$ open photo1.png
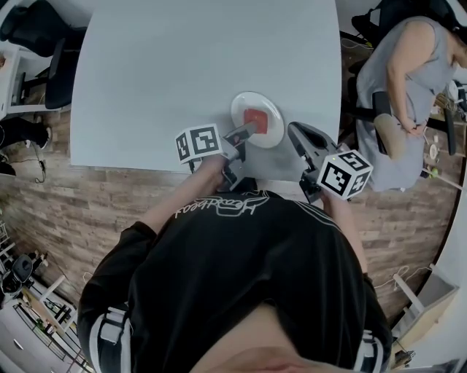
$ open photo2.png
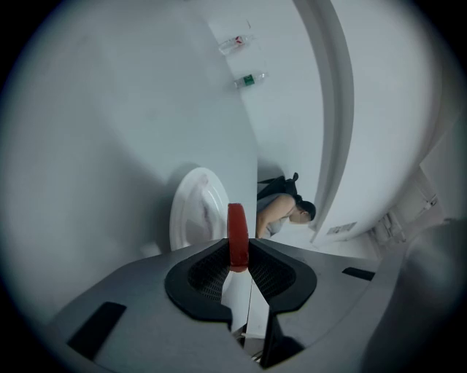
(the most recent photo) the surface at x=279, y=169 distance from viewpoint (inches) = 39.5
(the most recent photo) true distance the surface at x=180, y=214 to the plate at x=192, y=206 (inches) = 0.9
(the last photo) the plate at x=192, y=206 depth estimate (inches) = 4.6
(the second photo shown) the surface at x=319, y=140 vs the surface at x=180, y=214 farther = surface at x=319, y=140
